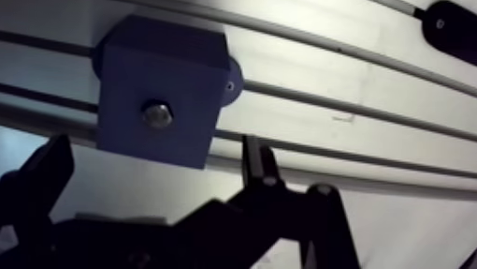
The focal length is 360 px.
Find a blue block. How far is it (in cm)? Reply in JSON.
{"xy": [165, 57], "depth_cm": 20.1}
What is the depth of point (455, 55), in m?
0.27
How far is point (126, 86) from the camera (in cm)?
20.7
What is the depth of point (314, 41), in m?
0.28
